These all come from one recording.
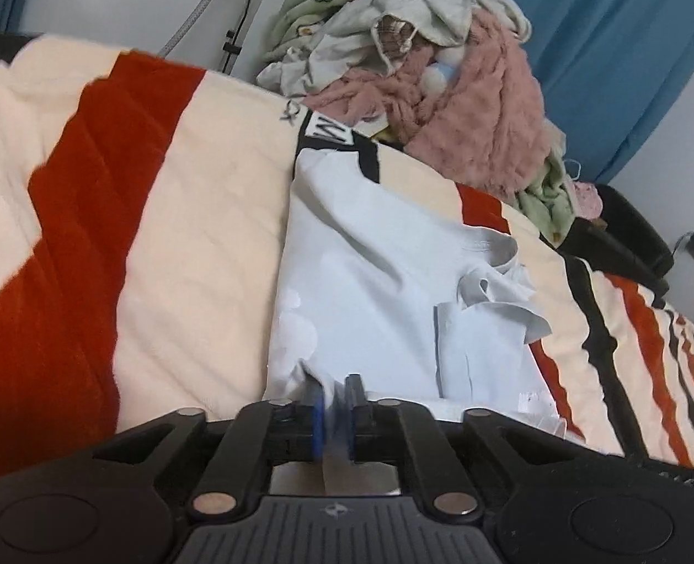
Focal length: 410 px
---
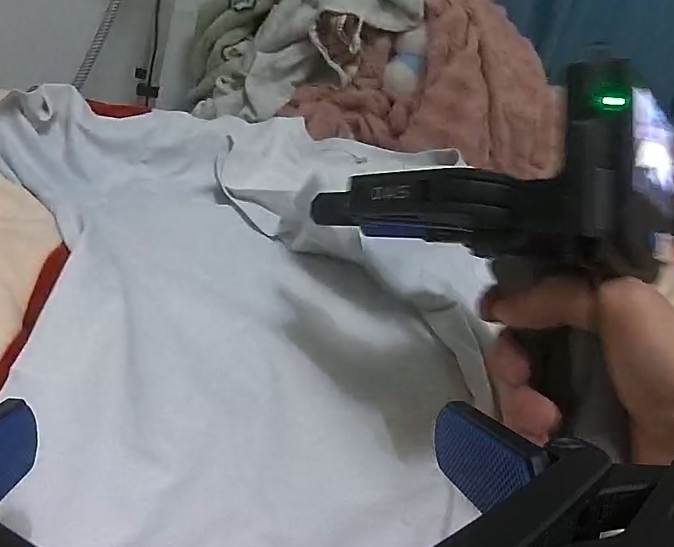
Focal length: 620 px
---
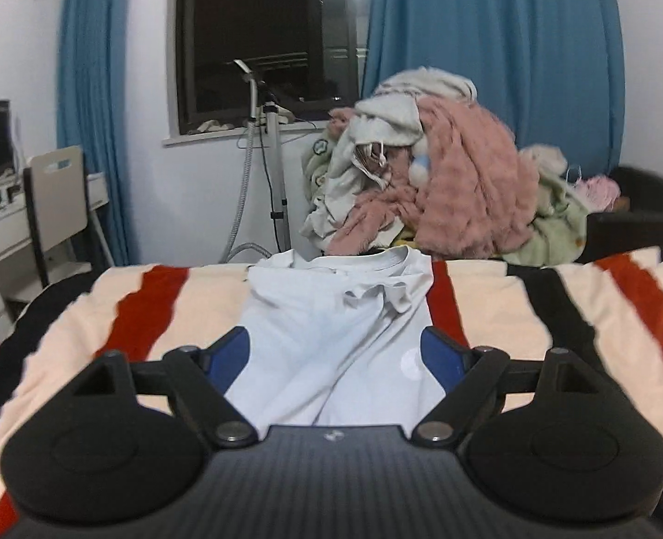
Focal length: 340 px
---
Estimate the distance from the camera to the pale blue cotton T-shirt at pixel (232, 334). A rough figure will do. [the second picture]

36 cm from the camera.

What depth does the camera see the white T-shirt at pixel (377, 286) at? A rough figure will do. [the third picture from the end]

Depth: 25 cm.

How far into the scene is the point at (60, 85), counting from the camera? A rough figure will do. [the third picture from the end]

25 cm.

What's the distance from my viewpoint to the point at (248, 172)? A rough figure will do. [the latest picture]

The point at (248, 172) sits about 132 cm away.

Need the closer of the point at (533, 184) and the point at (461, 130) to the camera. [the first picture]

The point at (461, 130) is nearer the lens.

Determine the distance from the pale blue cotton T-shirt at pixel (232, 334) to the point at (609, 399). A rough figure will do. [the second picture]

Somewhere around 21 cm.

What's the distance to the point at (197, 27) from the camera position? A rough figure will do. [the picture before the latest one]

Roughly 148 cm.

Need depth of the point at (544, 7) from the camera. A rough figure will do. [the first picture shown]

Roughly 121 cm from the viewpoint.

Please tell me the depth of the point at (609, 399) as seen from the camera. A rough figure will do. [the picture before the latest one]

Roughly 25 cm.

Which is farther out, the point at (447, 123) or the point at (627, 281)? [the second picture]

I'd go with the point at (447, 123).

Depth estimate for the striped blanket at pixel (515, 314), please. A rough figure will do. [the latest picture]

It's 43 cm away.

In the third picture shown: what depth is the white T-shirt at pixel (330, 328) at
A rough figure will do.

About 39 cm from the camera.

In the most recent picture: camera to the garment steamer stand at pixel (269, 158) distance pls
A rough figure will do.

Its depth is about 126 cm.

